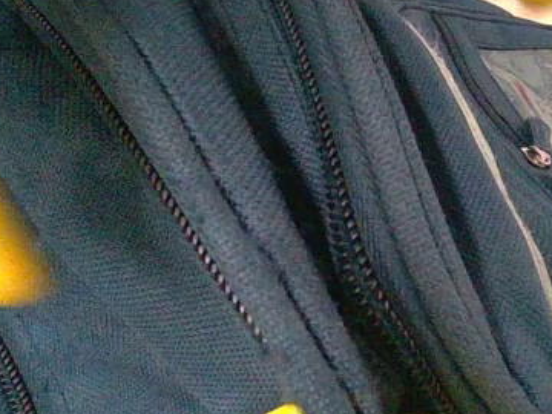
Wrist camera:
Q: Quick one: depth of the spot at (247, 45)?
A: 3.3 inches
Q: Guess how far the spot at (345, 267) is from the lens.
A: 3.2 inches
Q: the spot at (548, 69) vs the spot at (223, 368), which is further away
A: The spot at (548, 69)
